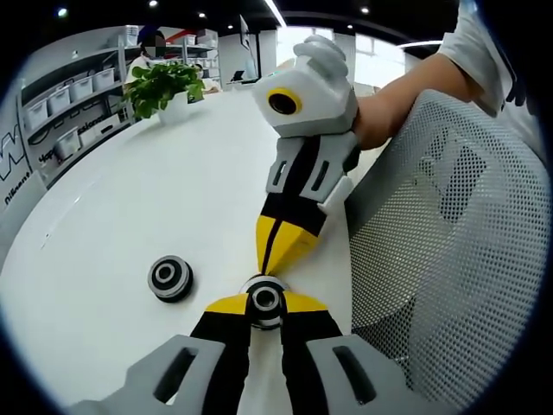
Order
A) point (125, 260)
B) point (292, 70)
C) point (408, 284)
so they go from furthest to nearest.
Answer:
1. point (125, 260)
2. point (408, 284)
3. point (292, 70)

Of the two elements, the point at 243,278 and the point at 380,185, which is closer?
the point at 243,278

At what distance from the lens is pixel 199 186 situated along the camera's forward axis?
0.852 ft

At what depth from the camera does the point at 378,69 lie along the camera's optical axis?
10.668 ft

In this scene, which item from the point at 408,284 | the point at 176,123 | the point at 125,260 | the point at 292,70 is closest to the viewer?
the point at 292,70

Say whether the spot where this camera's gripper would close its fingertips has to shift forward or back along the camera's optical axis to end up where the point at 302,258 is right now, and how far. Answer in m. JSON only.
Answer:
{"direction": "forward", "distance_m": 0.054}

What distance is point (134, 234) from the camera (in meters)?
0.186

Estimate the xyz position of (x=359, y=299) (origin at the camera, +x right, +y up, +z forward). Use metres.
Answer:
(0.087, -0.089, 0.153)

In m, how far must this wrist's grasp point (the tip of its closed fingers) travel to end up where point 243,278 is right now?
0.048

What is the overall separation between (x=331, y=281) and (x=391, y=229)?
8.5 centimetres

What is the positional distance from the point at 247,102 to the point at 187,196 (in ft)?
2.652

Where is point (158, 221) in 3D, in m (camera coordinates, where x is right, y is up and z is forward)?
(-0.149, -0.014, 0.204)

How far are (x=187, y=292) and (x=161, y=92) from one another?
716mm

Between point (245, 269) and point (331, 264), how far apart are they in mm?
80

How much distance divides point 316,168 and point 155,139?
57.9cm

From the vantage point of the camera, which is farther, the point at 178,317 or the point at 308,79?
the point at 178,317

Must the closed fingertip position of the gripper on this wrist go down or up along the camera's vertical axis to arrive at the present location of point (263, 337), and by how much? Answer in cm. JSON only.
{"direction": "down", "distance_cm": 3.8}

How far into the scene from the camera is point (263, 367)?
0.096 m

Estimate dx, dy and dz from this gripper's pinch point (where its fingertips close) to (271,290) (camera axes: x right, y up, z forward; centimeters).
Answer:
(-0.5, 0.0, 0.8)

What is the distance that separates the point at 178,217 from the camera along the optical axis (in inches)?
8.28

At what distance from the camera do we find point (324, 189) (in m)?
0.127

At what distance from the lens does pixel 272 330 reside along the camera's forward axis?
119 mm

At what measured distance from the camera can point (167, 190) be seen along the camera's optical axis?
0.255m

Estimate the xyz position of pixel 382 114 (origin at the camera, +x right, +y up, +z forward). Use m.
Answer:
(0.116, 0.102, 0.150)

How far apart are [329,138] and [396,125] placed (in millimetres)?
106

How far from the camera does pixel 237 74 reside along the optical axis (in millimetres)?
1538

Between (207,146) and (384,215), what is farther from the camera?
(207,146)
